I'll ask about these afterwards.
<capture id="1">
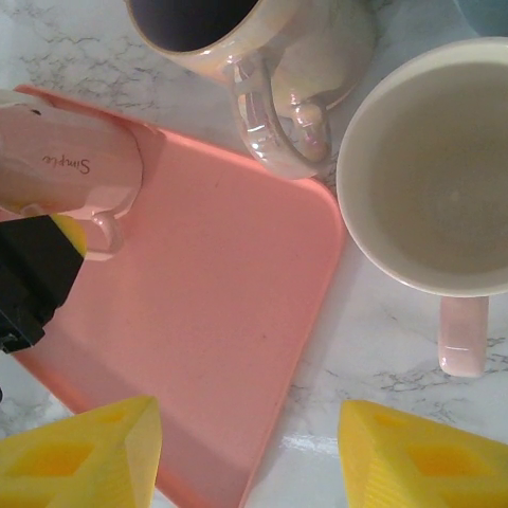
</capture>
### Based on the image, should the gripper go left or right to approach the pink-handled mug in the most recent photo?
Left

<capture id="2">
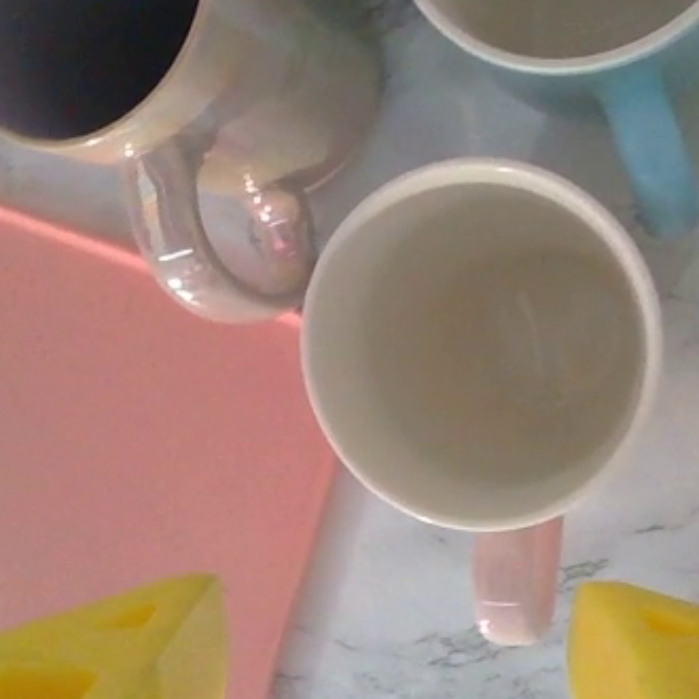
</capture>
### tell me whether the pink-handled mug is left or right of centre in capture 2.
Right

